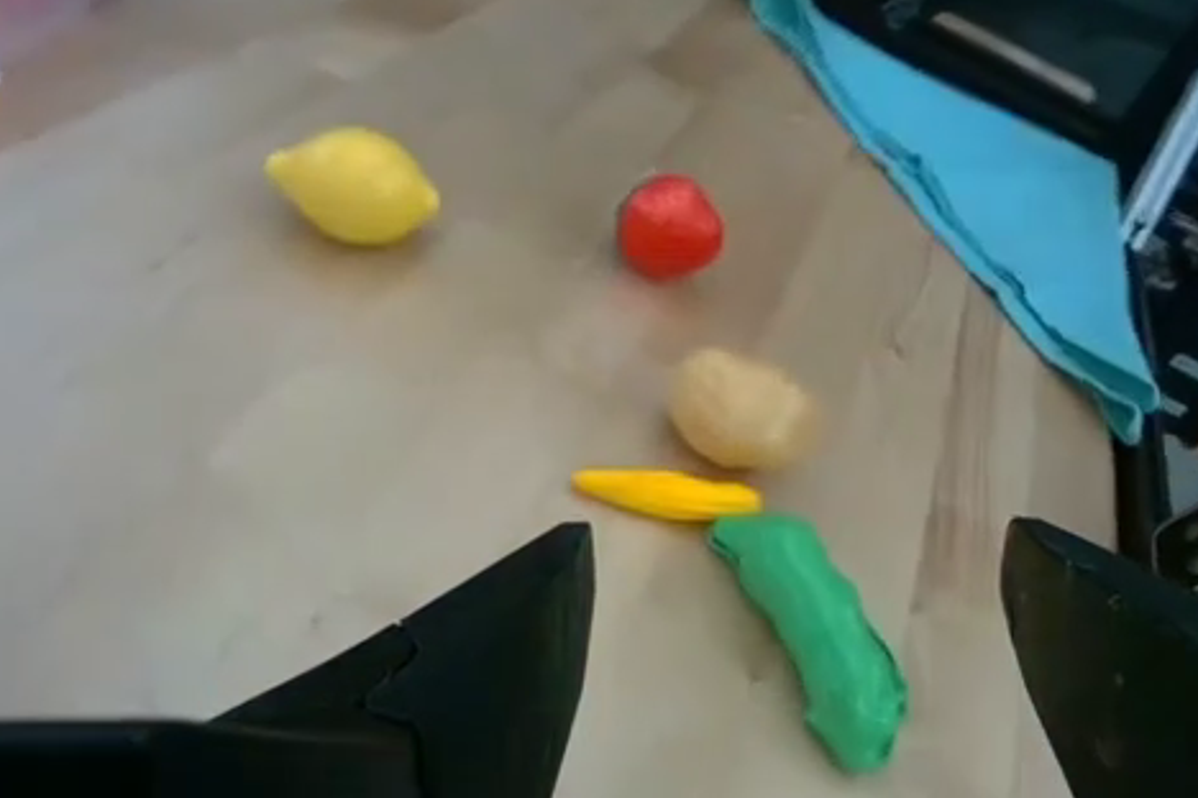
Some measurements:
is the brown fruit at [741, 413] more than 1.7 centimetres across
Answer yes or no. Yes
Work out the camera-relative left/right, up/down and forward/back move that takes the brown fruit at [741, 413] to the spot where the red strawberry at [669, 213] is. Left by 2.8 centimetres, up by 8.5 centimetres and forward by 5.1 centimetres
